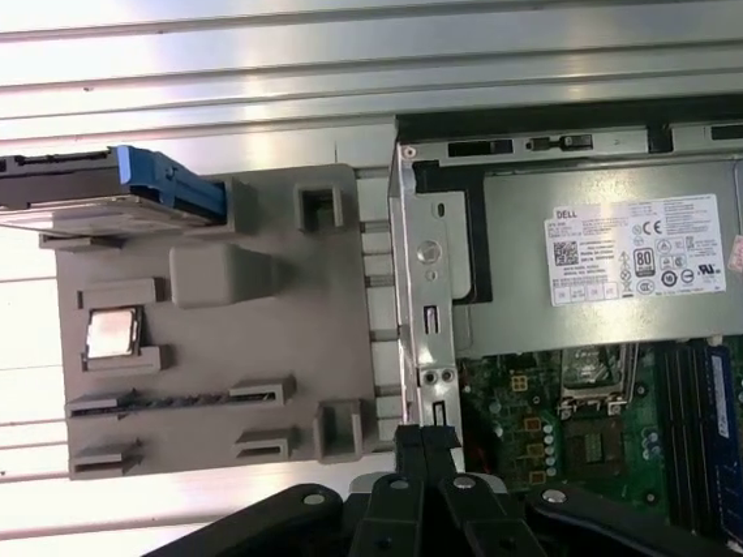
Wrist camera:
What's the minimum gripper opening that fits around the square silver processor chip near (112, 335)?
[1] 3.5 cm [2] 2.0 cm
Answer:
1
